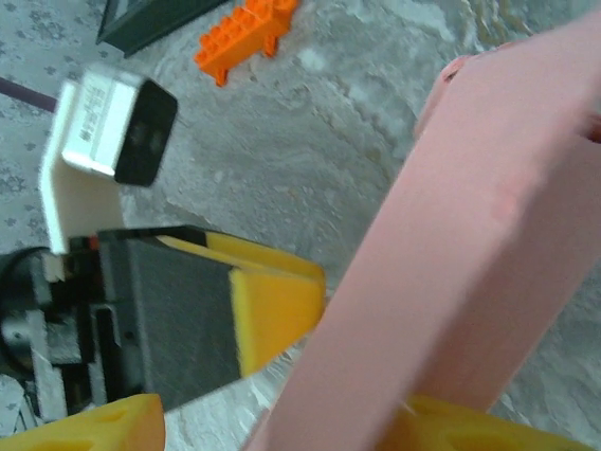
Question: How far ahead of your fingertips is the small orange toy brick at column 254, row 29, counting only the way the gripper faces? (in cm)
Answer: Estimated 27.7 centimetres.

